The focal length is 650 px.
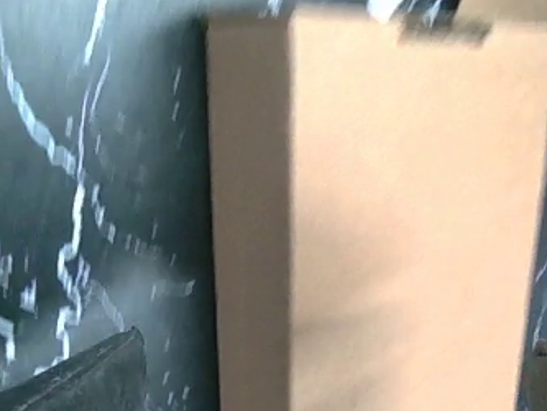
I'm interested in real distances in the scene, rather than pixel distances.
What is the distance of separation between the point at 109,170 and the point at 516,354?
141 millimetres

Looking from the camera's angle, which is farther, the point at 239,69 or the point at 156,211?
the point at 156,211

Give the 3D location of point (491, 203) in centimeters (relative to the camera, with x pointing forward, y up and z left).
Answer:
(18.5, 0.1, -6.4)

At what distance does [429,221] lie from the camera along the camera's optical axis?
17.4 cm

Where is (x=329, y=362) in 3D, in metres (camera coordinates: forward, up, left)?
(0.168, -0.042, -0.015)

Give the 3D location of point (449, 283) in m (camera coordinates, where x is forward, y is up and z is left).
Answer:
(0.183, -0.023, -0.051)

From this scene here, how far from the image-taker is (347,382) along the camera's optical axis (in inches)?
6.78

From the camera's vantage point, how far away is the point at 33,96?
6.76 inches

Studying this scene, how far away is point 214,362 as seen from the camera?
0.21 m

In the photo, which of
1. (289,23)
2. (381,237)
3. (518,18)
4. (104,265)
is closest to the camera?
(289,23)

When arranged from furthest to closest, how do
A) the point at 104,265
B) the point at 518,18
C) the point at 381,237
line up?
the point at 518,18, the point at 104,265, the point at 381,237

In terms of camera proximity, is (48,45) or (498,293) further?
(498,293)

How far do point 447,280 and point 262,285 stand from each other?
0.179ft

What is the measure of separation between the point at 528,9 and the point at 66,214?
185mm

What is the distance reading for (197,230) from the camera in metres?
0.20

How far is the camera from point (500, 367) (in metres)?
0.20

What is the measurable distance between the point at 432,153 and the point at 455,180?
1.2cm

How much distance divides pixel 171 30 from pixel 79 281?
74 mm

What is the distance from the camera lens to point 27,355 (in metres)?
0.18

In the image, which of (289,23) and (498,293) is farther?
(498,293)

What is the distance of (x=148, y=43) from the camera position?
0.600 ft

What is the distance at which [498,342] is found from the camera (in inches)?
7.86

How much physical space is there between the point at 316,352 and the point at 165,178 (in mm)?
68
